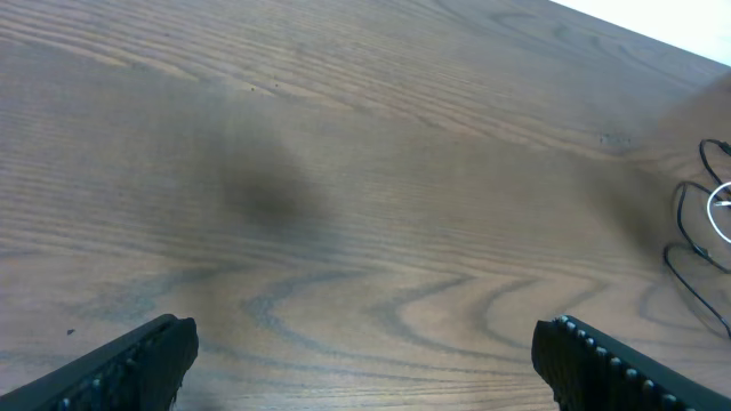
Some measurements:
Which is the closer of the two, pixel (264, 48) or pixel (79, 271)?

pixel (79, 271)

delta depth pixel (664, 57) vs pixel (18, 356)? In meters, please.

0.507

How far off is pixel (610, 105) from whoever took this picture? In meters, please.

0.597

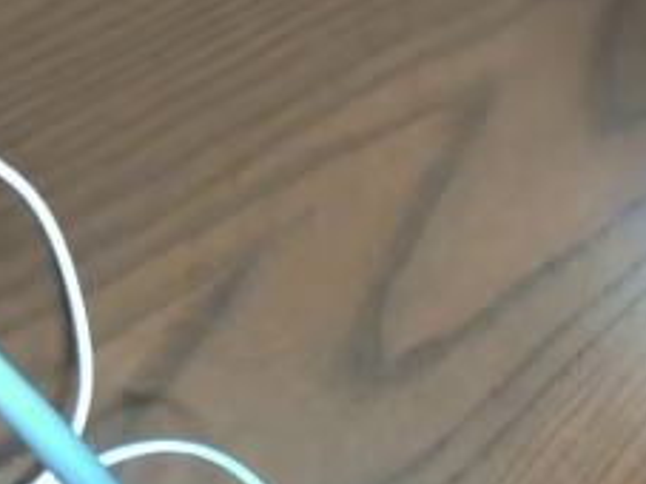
Which is the closer of the two, pixel (428, 476) or pixel (83, 377)?

pixel (83, 377)

delta depth pixel (453, 49) vs pixel (118, 86)? In meters, please.

0.063

How far off is pixel (172, 340) from whoever took this picture? In meters, please.

0.235

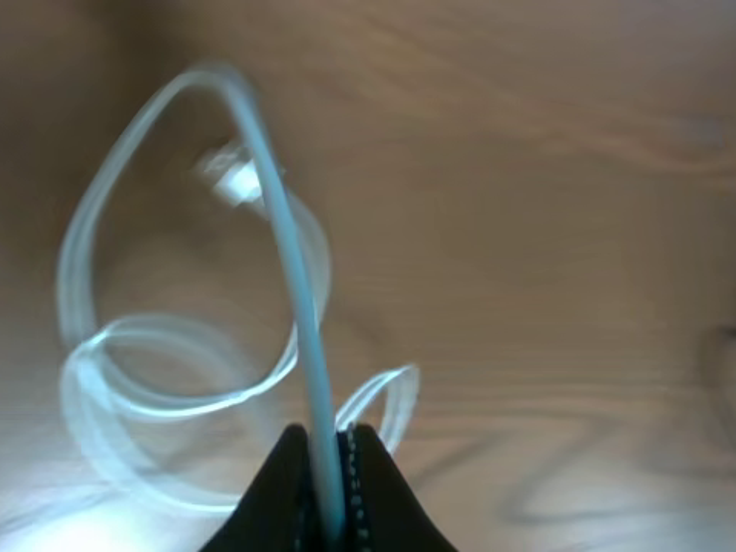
Which is the closer of the two, pixel (574, 66) or pixel (66, 261)?

pixel (66, 261)

delta depth pixel (338, 175) vs pixel (94, 128)? In meters, please.

0.058

How far off is pixel (32, 170) from whoever took this picture? In meters, please.

0.176

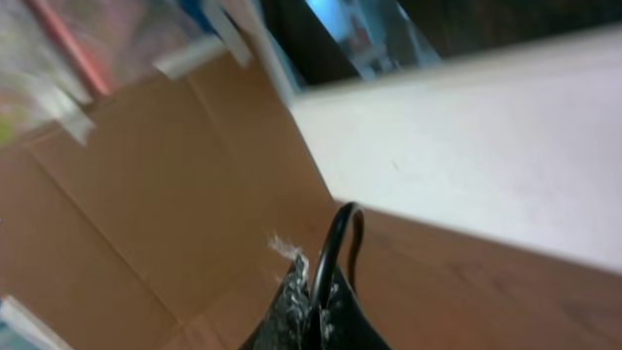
Which is the closer of the two, pixel (209, 316) or pixel (402, 14)?

pixel (402, 14)

delta depth pixel (220, 22) vs pixel (23, 33)? In meters, please.

0.197

How far off is pixel (465, 62) from whoever took this picture? In meters, please.

0.553

